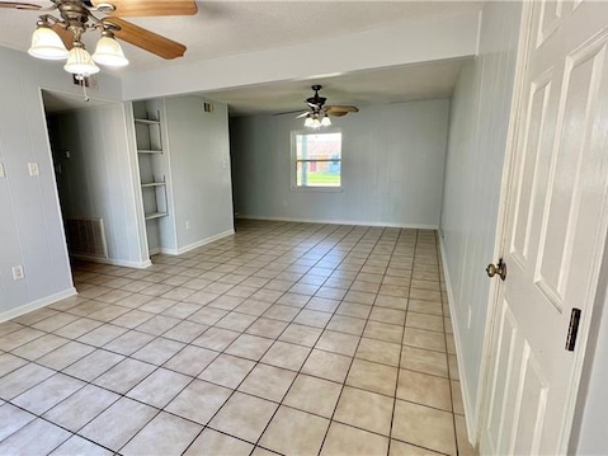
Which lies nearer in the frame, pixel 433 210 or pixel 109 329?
pixel 109 329

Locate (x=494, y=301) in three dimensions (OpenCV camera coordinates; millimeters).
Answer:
(774, 303, 1389)

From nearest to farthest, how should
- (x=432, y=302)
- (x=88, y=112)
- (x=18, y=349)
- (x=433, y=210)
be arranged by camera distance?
(x=18, y=349), (x=432, y=302), (x=88, y=112), (x=433, y=210)

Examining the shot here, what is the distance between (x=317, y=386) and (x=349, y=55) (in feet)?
8.38

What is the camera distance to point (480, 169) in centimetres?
196

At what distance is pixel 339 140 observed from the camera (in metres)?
6.71

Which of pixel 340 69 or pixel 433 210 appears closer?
pixel 340 69

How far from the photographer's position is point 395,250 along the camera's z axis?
195 inches

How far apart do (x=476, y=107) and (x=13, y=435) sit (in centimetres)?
339

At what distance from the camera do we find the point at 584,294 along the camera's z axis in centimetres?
68

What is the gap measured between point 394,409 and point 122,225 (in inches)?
151

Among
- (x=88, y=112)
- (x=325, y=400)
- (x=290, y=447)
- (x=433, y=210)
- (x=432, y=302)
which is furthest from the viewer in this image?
(x=433, y=210)

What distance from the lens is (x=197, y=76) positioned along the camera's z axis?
3.26 metres

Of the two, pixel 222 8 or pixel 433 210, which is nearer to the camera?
pixel 222 8

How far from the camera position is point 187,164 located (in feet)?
15.7

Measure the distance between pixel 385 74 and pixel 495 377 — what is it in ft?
11.5

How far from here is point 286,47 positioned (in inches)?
113

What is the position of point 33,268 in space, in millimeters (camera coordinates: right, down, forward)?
(-2643, 396, 2925)

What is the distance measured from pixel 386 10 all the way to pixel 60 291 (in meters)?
3.90

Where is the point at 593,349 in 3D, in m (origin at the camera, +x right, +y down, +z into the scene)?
(0.55, 0.23, 0.66)

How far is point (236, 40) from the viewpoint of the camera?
2.70m

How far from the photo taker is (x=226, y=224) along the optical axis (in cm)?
590

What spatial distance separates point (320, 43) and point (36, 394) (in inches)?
129
